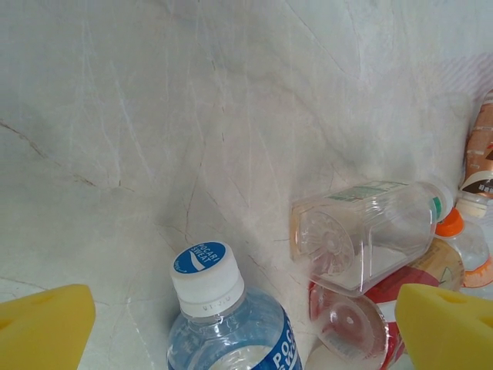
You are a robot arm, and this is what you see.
Query: In a 180-degree rotated copy of this photo, is the gripper to the right of the bottle at (353, 235)?
Options: no | yes
Result: yes
Query: If you stood in front of the camera looking at it, would the bottle at (353, 235) be on your right?
Options: yes | no
Result: no
